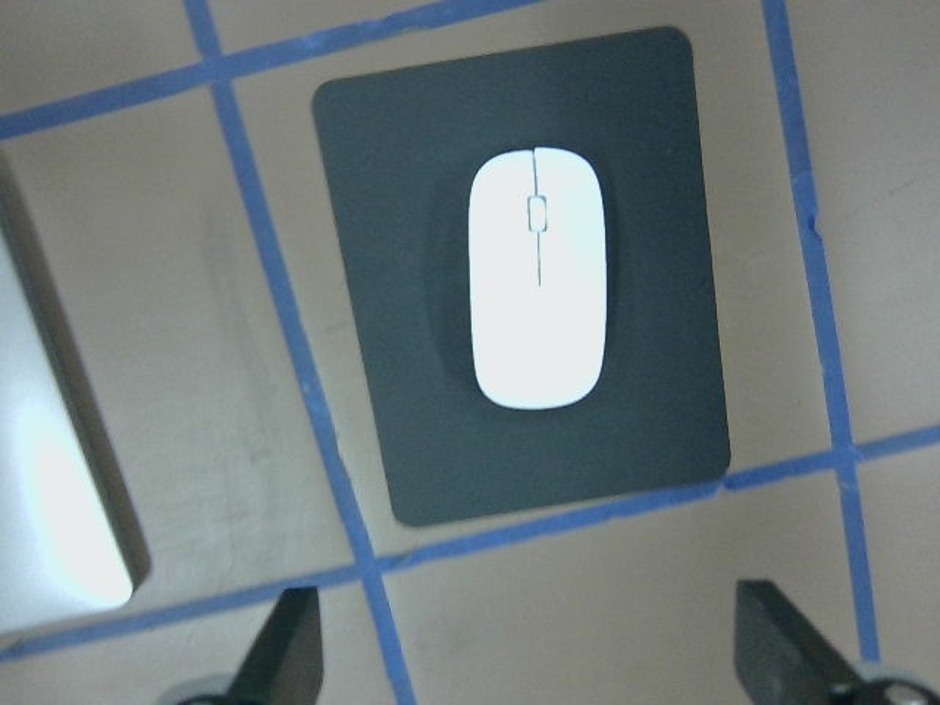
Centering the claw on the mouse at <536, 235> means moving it 2 centimeters to the right and 9 centimeters up.
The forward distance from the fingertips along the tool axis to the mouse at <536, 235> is 15 centimeters.
